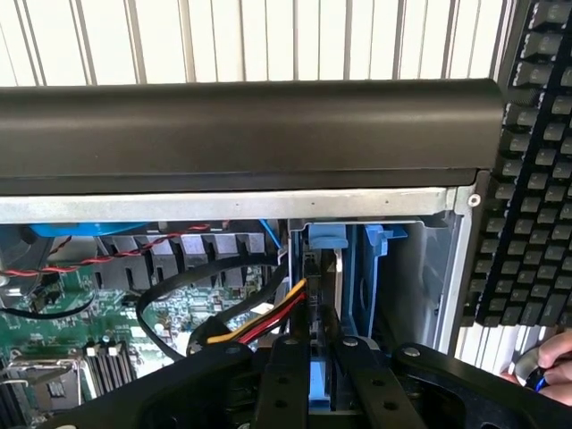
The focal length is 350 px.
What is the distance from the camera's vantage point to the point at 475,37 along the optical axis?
10.49 inches

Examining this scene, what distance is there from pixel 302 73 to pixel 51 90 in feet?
0.625

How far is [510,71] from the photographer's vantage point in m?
0.260

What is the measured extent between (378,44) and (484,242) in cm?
18.2

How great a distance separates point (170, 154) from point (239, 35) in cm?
18.4

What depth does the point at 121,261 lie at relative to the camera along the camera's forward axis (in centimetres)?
22.6

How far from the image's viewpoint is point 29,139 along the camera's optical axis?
12.3cm

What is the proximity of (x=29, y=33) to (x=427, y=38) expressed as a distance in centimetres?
30.4

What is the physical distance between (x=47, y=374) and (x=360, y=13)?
1.433ft

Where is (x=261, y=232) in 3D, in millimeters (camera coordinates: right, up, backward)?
(-15, -9, -213)

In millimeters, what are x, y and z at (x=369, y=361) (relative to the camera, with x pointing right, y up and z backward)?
(23, -39, -95)

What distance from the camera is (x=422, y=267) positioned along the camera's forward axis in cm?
19.1

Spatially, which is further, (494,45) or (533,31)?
(494,45)

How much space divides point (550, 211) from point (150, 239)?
308 mm

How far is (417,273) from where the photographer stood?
0.640ft

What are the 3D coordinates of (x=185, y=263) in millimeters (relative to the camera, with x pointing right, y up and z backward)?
(-65, -29, -229)

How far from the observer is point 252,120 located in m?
0.122

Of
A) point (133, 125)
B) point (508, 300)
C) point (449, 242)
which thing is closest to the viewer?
point (133, 125)

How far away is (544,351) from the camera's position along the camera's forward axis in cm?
36.2

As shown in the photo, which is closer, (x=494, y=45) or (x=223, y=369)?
(x=223, y=369)

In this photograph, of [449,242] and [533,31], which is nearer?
[449,242]

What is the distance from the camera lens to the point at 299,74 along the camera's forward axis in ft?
0.902

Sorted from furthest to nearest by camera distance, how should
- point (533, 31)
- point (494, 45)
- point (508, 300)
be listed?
1. point (508, 300)
2. point (494, 45)
3. point (533, 31)
